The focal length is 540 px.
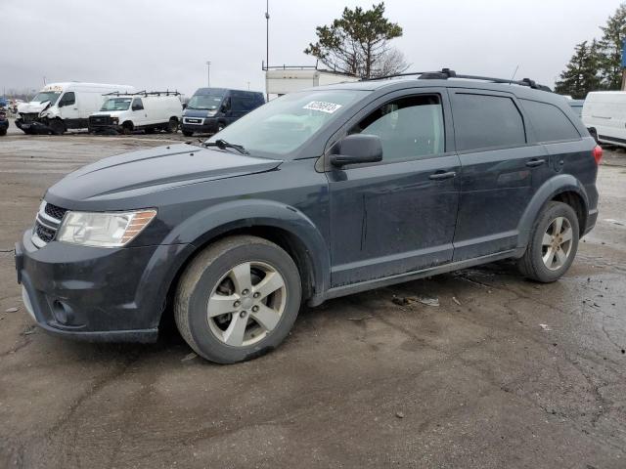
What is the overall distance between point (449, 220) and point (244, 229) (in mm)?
1583

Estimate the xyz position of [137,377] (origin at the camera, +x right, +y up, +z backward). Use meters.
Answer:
(-0.98, -0.80, -3.03)

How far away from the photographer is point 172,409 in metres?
2.72

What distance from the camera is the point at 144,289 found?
287 centimetres

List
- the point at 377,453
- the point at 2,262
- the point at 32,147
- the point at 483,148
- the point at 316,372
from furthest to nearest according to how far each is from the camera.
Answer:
1. the point at 32,147
2. the point at 2,262
3. the point at 483,148
4. the point at 316,372
5. the point at 377,453

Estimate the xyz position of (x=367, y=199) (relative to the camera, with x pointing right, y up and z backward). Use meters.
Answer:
(0.35, 0.23, -3.52)

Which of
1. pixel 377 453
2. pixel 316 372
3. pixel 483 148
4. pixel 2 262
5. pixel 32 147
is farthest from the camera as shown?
pixel 32 147

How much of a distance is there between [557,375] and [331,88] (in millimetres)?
2540

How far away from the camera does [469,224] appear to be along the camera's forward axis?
4.09 meters

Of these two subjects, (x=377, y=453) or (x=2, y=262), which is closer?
(x=377, y=453)

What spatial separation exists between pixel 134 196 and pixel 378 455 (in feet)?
5.80

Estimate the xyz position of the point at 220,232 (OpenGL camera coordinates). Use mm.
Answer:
(-516, 14, -3025)

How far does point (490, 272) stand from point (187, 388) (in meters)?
3.34

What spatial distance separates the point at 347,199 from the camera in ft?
11.3

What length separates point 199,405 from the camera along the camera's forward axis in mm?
2768

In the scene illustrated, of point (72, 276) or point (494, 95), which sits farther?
point (494, 95)

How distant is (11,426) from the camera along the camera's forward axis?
2.54 meters

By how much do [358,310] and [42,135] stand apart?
24682 millimetres

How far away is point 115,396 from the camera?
2.83 meters

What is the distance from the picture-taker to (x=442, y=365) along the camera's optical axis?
3.26 m

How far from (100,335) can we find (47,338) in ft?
2.72

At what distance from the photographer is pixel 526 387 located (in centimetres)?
303

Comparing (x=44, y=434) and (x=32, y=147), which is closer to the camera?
(x=44, y=434)
